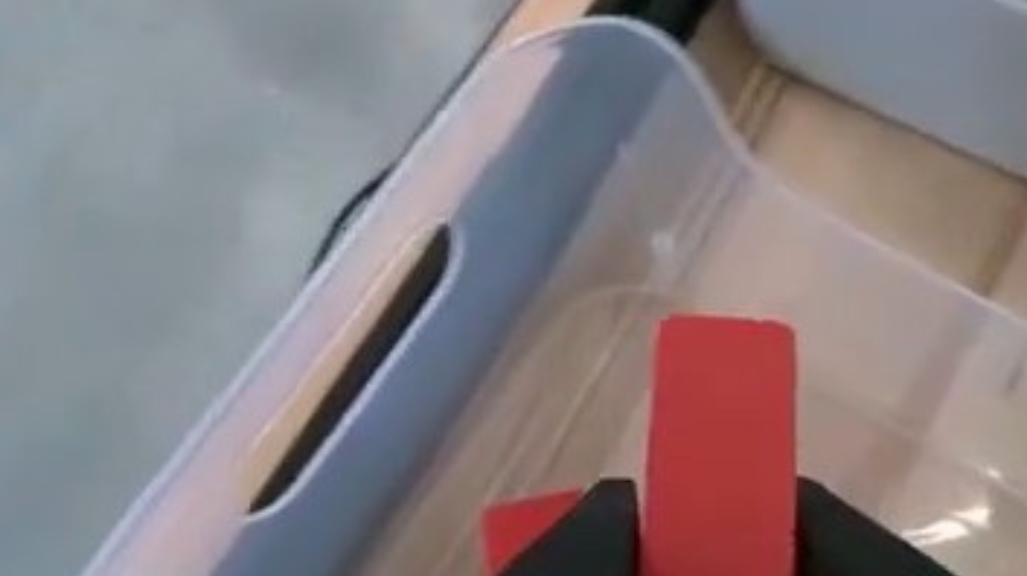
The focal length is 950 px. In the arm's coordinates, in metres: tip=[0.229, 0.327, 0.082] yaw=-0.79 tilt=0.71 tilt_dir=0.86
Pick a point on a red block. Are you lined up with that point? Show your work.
Red block: at (728, 440)
Where the gripper would land if it went straight down: (715, 527)
Offset right in the picture ≈ 0.001 m
Offset up in the picture ≈ 0.004 m
Picture right, in the arm's axes = (cos(yaw), sin(yaw)) = (cos(-0.79), sin(-0.79)) = (0.704, -0.710)
Picture up, in the arm's axes = (-sin(yaw), cos(yaw)) = (0.710, 0.704)
Move = offset right × picture right + offset up × picture up = 0.001 × (0.704, -0.710) + 0.004 × (0.710, 0.704) = (0.004, 0.002) m
New position = tip + move = (0.229, 0.327) + (0.004, 0.002) = (0.233, 0.329) m
Distance to move = √(0.004² + 0.002²) = 0.004 m
Lined up (within 0.02 m)? 0.004 < 0.02, so yes
